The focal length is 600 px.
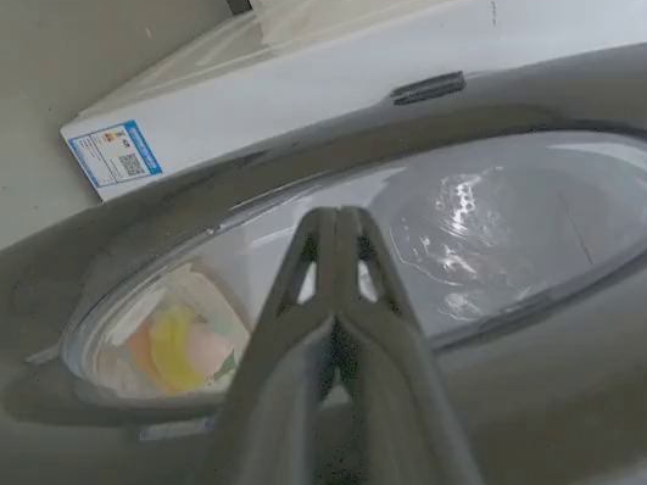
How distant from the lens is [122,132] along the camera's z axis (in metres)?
0.698

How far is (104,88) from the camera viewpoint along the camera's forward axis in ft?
2.629

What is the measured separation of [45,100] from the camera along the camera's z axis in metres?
0.724

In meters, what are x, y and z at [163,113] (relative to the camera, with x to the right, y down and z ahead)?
(-0.178, -0.142, 0.662)

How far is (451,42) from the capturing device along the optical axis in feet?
1.698

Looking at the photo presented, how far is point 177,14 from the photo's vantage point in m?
0.943

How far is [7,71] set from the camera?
0.683m

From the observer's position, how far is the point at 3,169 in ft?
2.200

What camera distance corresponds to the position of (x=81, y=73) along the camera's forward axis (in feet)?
2.535

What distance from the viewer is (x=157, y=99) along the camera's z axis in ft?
2.172
